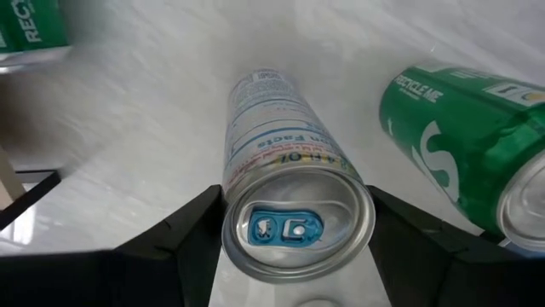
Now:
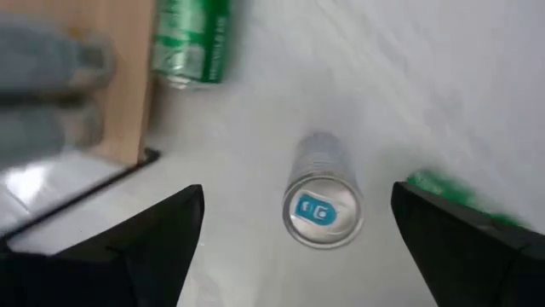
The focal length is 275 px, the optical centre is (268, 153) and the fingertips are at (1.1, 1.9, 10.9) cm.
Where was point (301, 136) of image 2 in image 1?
[229, 81]
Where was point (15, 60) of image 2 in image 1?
out of view
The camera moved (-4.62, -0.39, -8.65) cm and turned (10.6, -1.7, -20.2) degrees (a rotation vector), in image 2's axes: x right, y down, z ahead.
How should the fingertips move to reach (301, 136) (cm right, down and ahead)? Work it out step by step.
Match in image 1: (229, 81)
Lens distortion: small
Corrected for the turn = (229, 81) rotated by (-10.6, 1.7, 20.2) degrees = (256, 125)
Shift in x = 256 − 301 = -45 px
Pixels from centre = 256 − 268 = -12 px
Depth = (focal length × move right − pixels from centre × move ahead) / shift = (275 × (-4.62) − (-12) × (-8.65)) / (-45) = (-1270.5 − 103.8) / (-45) = -1374.3 / (-45) = 30.5 cm
Right of the camera = (x − centre x) × depth / focal length = (301 − 268) × 30.5 / 275 = 3.7 cm
Down from the camera = (y − centre y) × depth / focal length = (136 − 153) × 30.5 / 275 = -1.9 cm
From the fingertips = (right, down, depth) − fingertips = (3.7, -1.9, 30.5) − (1.1, 1.9, 10.9) = (2.6, -3.8, 19.6) cm
Between the fingers? no
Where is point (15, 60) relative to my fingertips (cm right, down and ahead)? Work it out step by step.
Match in image 1: out of view, so can't triangulate
Depth by eye ≈ 17.3 cm
Right of the camera ≈ -16.1 cm
Down from the camera ≈ -6.0 cm
From the fingertips = (right, down, depth) − fingertips = (-16.1, -6.0, 17.3) − (1.1, 1.9, 10.9) = (-17.2, -7.9, 6.4) cm
Between the fingers? no
